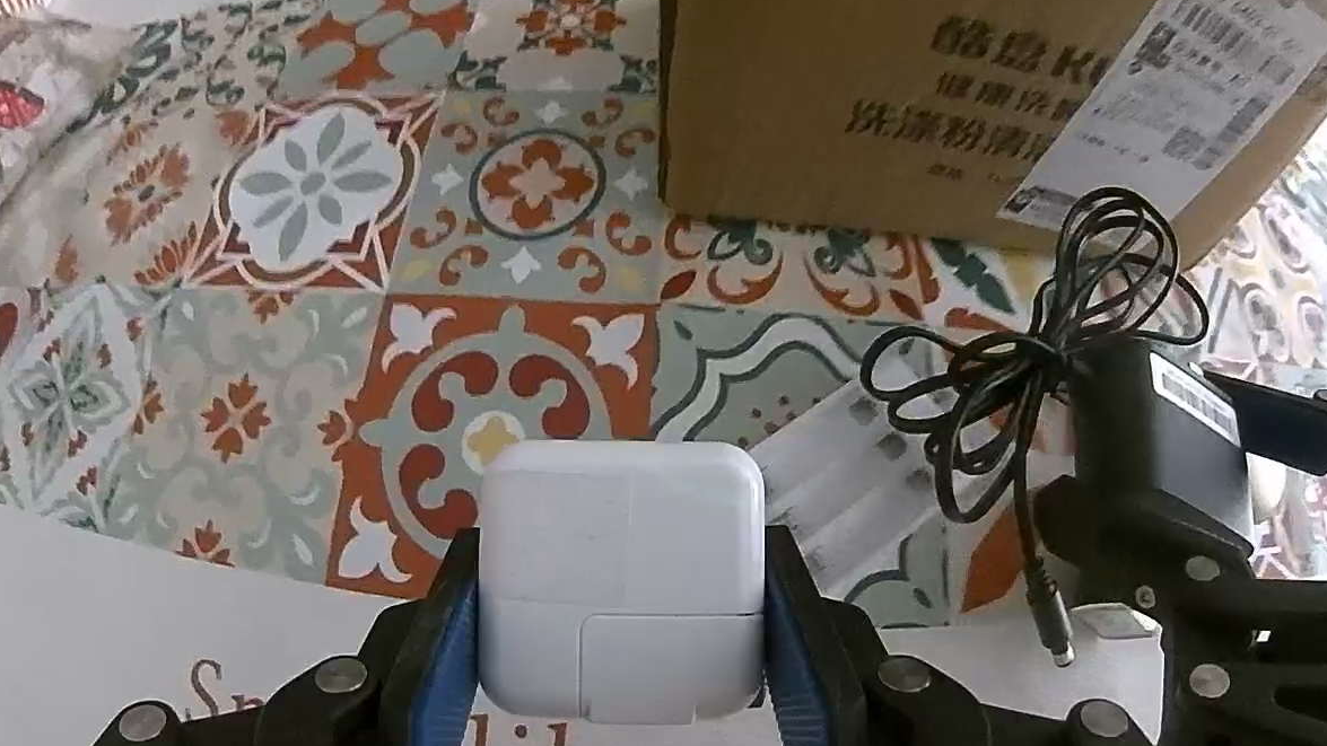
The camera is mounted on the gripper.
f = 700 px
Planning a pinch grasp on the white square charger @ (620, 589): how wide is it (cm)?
Around 4.3 centimetres across.
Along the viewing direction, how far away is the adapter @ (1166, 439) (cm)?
I'd estimate 11.5 centimetres.
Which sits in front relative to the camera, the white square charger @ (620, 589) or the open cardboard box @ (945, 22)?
That's the white square charger.
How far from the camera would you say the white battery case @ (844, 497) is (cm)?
Depth: 18.7 centimetres.
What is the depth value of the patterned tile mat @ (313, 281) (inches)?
I'd estimate 9.2 inches.
